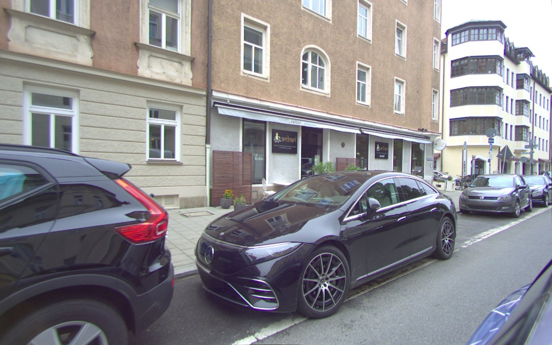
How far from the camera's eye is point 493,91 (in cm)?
3412

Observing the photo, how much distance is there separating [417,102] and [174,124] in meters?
16.3

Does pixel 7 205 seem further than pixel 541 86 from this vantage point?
No

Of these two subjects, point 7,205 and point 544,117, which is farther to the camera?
point 544,117

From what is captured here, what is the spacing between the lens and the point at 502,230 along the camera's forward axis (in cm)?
721

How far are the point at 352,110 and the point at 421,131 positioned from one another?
24.4 feet

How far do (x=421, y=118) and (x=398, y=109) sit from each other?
273cm

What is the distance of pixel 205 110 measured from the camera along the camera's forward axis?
957cm

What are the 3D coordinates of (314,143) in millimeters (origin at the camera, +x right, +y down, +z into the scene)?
(2161, -1302, 14785)

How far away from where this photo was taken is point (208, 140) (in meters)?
9.57

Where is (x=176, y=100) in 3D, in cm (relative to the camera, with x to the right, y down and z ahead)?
(-300, -208, 899)

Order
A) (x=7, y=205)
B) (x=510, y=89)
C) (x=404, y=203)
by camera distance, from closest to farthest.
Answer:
(x=7, y=205) → (x=404, y=203) → (x=510, y=89)

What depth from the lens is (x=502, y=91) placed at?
3123cm

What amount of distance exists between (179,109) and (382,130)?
11.3 meters

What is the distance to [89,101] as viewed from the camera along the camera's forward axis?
7.53m

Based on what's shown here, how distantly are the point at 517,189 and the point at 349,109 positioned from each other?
24.5 feet

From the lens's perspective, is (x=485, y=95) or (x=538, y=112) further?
(x=538, y=112)

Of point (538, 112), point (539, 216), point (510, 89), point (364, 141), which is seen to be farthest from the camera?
point (538, 112)

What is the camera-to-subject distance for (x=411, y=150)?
21722 millimetres

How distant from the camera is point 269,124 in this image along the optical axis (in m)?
11.3

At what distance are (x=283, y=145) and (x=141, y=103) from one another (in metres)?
5.54

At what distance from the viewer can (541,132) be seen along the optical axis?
4401 cm

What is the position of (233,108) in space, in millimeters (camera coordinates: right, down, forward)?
(-1348, -2040, 9935)
